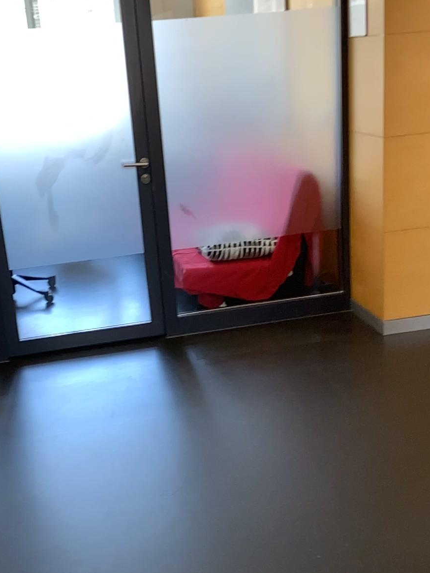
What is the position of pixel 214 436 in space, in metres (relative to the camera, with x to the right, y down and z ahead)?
(0.00, 0.64, 3.35)

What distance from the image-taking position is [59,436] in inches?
135

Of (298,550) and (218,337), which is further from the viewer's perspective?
(218,337)

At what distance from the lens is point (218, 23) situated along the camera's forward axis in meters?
4.17

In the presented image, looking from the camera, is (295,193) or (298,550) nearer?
(298,550)

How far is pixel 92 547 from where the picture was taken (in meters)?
2.65

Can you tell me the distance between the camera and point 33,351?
14.2 ft

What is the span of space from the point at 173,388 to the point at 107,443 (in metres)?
0.59

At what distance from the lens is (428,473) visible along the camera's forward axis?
2966mm

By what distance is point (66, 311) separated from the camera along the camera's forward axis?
451cm

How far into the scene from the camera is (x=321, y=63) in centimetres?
436

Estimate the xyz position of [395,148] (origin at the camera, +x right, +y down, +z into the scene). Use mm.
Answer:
(928, -711, 4057)

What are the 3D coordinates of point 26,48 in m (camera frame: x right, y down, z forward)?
(-0.97, -1.22, 3.98)

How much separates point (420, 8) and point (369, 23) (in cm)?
29

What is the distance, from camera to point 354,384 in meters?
3.76

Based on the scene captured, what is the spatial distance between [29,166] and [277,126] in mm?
1385

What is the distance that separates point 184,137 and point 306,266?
1097 mm

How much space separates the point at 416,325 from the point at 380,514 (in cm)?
183

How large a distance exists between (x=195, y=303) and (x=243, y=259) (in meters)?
0.39

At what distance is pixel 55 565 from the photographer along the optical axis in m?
2.55
